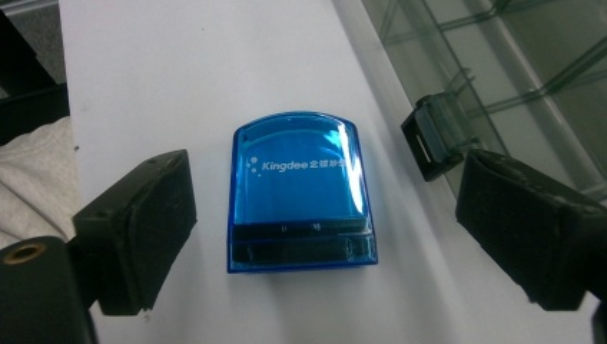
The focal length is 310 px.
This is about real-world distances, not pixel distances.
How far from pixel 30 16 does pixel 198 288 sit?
131.0 cm

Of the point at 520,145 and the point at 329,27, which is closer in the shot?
the point at 520,145

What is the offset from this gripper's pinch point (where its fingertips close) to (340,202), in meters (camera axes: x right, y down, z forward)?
(0.005, 0.005, 0.001)

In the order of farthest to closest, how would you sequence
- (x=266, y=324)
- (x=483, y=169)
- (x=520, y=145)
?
(x=520, y=145), (x=266, y=324), (x=483, y=169)

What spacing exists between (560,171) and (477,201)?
75 millimetres

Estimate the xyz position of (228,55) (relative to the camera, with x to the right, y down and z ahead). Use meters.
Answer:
(-0.036, -0.057, 0.152)

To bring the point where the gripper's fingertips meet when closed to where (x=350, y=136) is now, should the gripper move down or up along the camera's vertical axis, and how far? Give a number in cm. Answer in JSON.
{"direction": "up", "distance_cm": 2.0}

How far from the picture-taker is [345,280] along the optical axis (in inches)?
4.67

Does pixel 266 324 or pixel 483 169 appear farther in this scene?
pixel 266 324

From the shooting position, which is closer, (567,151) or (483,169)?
(483,169)

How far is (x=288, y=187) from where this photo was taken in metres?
0.115

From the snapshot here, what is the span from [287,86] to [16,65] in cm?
37.8

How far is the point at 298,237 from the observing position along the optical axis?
110mm

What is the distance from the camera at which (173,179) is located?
0.273 feet

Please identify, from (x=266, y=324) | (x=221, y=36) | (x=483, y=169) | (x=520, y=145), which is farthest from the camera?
(x=221, y=36)

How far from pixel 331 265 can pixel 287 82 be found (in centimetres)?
8.5

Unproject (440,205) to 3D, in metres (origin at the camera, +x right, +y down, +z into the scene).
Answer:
(0.056, 0.014, 0.127)

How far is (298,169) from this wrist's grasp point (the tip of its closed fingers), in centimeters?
1.4

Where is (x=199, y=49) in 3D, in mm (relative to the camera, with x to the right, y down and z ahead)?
(-51, -60, 153)

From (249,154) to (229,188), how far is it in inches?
0.79

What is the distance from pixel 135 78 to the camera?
148 millimetres

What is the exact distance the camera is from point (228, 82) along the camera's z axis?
14.7 cm

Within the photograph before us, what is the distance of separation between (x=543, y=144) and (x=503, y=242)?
0.274 ft

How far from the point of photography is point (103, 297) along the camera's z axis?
67 mm

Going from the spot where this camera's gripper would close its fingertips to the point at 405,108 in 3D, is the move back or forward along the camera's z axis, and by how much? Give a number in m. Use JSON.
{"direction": "forward", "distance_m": 0.029}

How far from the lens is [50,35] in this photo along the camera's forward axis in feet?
3.150

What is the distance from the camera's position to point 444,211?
4.99 inches
